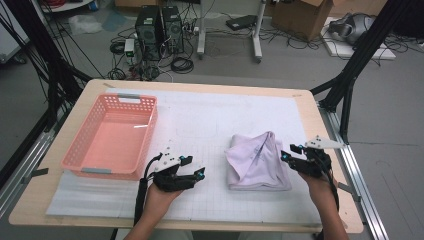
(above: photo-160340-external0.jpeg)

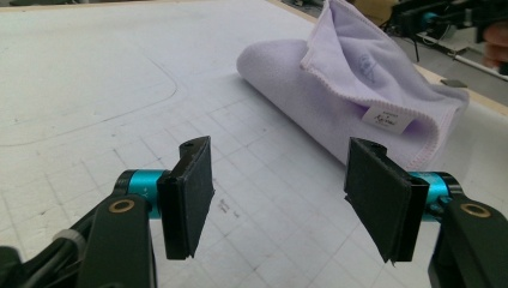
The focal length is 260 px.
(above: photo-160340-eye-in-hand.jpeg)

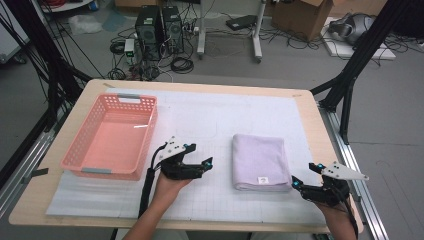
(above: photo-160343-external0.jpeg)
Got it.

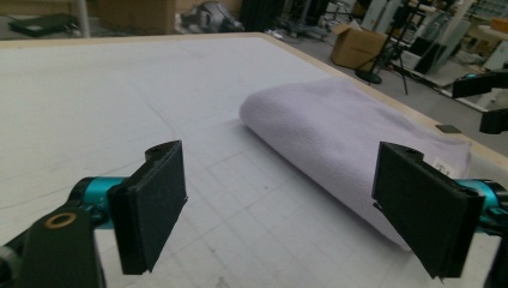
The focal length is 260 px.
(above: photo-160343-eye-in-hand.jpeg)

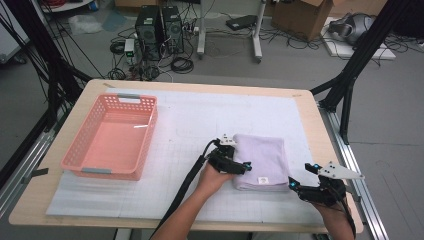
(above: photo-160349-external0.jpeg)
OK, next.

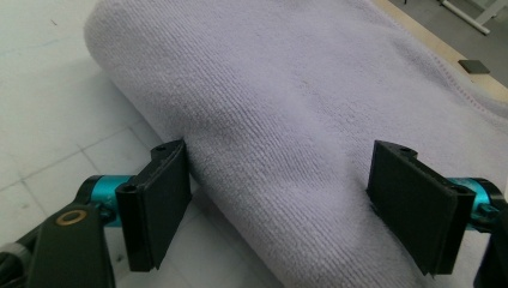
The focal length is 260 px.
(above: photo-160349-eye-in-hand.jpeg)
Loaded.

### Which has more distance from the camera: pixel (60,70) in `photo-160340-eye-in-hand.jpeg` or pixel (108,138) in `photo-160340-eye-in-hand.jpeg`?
Pixel (60,70) in `photo-160340-eye-in-hand.jpeg`

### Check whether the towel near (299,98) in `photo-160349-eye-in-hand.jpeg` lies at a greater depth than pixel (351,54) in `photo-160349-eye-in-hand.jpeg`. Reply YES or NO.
NO

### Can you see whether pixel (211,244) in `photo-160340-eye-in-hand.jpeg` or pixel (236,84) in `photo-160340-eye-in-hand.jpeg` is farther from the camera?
Pixel (236,84) in `photo-160340-eye-in-hand.jpeg`

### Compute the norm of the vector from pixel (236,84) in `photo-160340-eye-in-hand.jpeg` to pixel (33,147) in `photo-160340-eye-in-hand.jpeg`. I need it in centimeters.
17.2 cm

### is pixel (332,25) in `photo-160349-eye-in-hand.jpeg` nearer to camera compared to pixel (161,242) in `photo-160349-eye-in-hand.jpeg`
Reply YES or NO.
NO

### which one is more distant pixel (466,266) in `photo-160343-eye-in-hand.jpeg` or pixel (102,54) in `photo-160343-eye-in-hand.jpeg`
Pixel (102,54) in `photo-160343-eye-in-hand.jpeg`

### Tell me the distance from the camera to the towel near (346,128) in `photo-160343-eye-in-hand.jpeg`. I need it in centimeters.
24.7 cm

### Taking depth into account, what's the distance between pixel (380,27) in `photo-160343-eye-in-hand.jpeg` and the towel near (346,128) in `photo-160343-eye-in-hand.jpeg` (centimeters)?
379.5 cm

